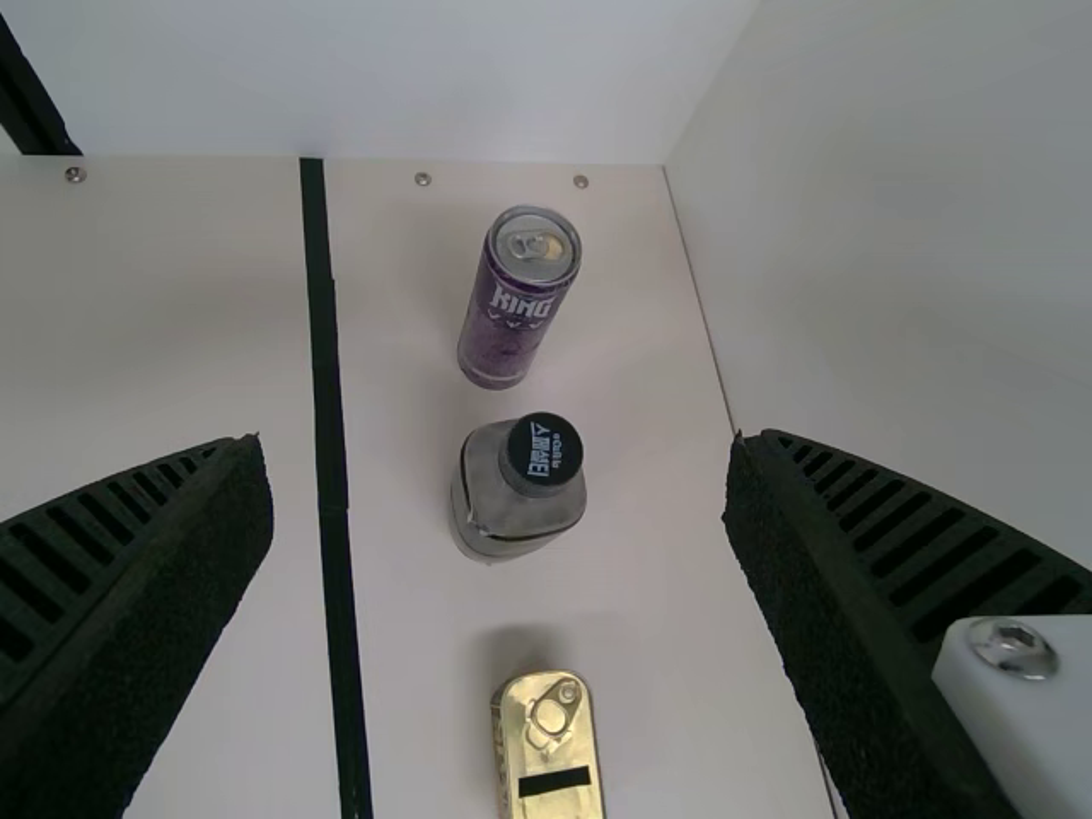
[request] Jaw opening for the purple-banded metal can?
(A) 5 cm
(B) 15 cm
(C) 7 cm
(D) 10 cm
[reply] A
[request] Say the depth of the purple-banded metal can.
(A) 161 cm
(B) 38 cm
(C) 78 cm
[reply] B
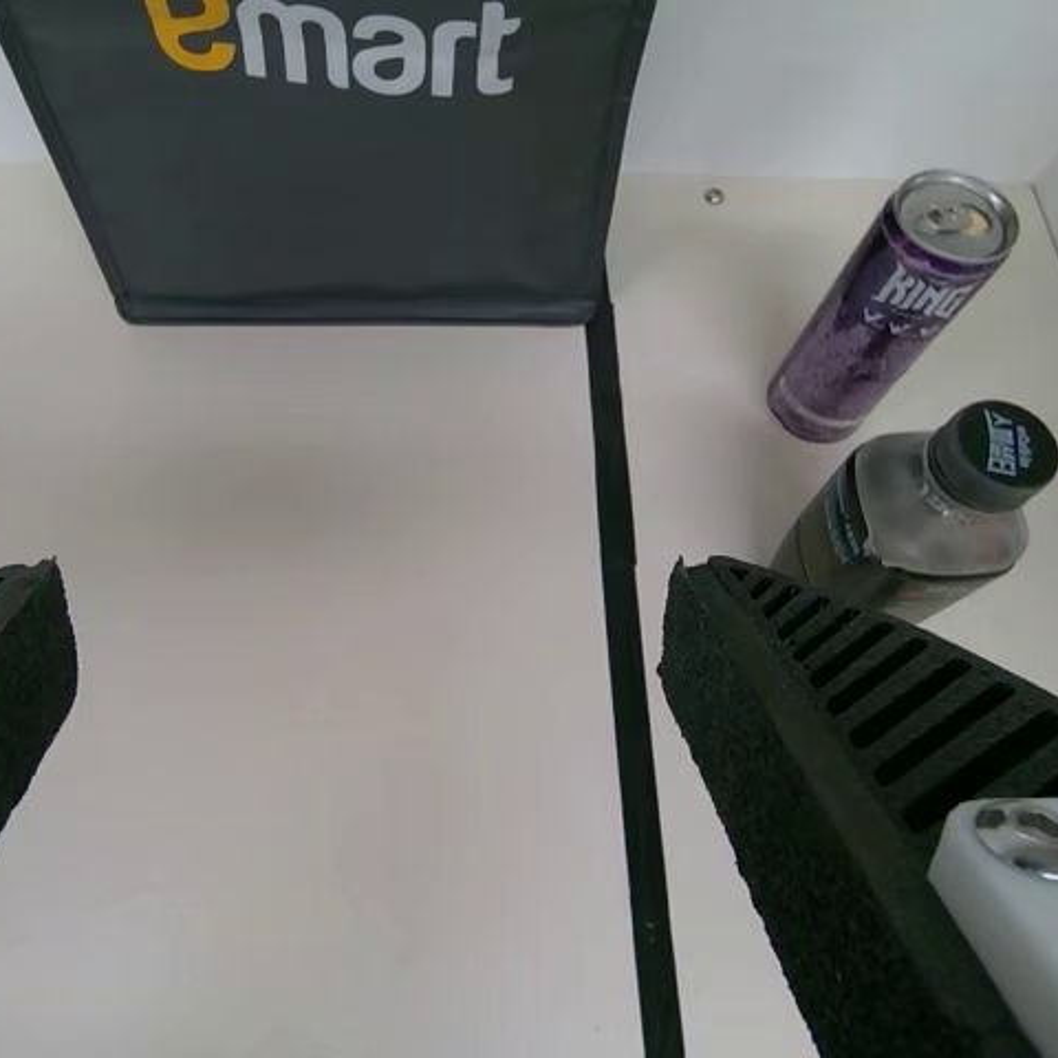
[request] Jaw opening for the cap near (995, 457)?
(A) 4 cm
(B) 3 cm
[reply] A
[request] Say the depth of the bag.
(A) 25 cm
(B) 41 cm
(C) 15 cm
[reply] B
